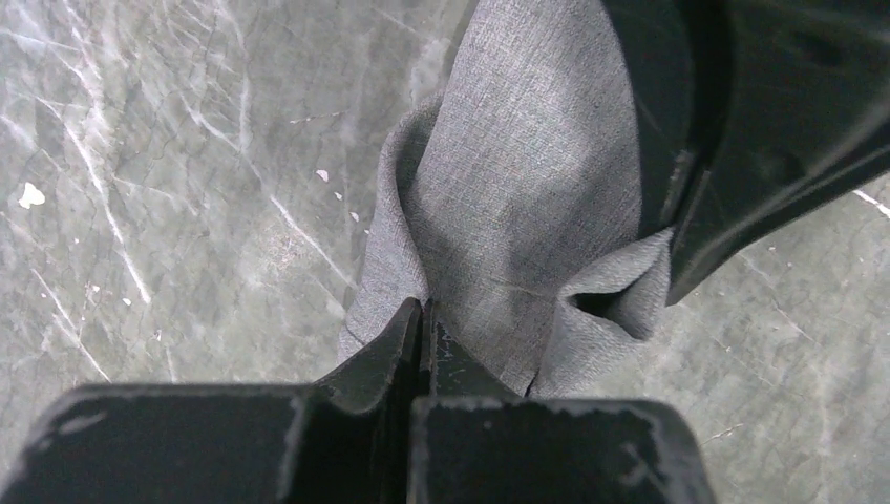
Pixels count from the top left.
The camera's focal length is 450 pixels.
Q: Tell me whether the small white scrap at (32,198) sits left of the fingers. Write 1 for yes and 0 for no.
A: 1
Q: gripper pushed 2 inches where it points... still short of the cloth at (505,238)? Write 1 for yes and 0 for no.
A: 0
Q: Quick one: lateral offset from the jaws to the cloth? In inches, please. Positive means right.
A: 1.1
Q: Question for the scene: gripper goes 1.3 inches ahead in its facing direction — is the small white scrap at (32,198) still beyond it? Write 1 for yes and 0 for no.
A: 1
